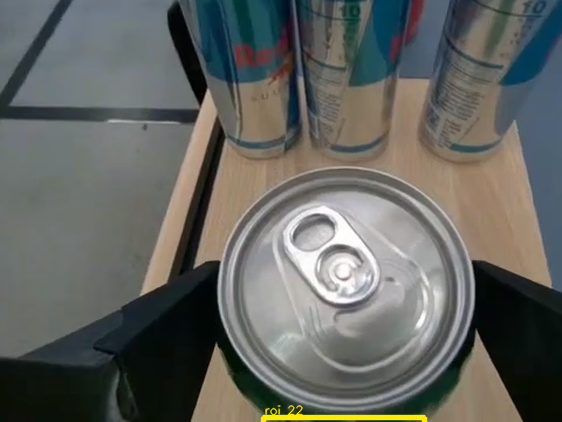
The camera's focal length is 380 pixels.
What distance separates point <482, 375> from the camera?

7.0 inches

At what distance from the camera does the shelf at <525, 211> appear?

8.9 inches

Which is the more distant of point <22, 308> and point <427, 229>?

point <22, 308>

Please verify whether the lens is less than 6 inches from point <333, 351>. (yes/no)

yes

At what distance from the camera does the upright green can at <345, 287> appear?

3.3 inches

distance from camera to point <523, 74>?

7.6 inches

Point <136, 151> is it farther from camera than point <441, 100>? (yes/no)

yes

